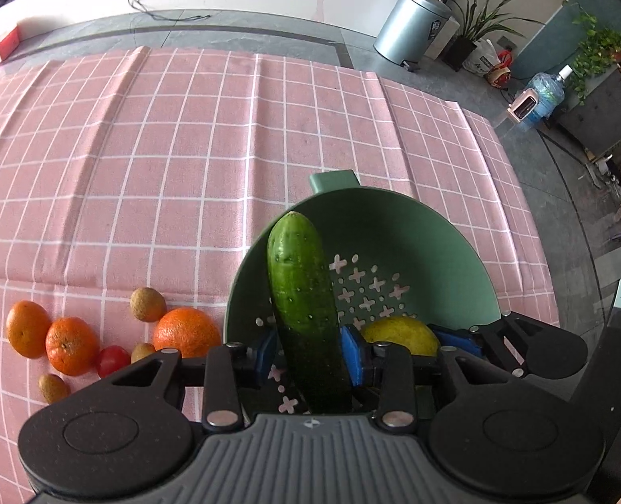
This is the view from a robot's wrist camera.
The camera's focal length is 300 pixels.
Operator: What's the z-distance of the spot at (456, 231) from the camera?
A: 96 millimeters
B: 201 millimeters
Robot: B: 201 millimeters
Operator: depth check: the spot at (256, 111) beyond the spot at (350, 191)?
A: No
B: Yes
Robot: B: Yes
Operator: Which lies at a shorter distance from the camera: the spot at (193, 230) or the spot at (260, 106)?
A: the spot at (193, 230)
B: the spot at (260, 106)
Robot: A: the spot at (193, 230)
